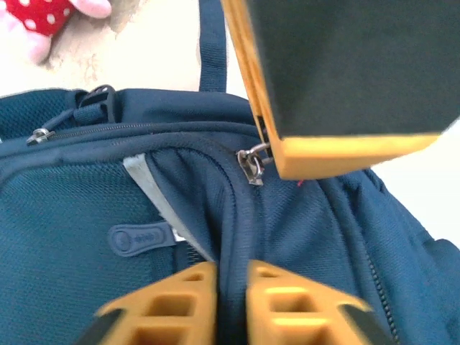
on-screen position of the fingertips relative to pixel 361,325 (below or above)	Above
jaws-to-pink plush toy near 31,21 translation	Left by 188 millimeters, then up by 83 millimeters, then forward by 227 millimeters
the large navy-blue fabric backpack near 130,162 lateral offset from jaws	Left by 38 millimeters
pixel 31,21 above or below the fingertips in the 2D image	Above
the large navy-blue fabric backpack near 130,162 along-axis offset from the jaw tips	27 millimeters
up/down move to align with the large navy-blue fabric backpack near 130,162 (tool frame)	Up by 28 millimeters
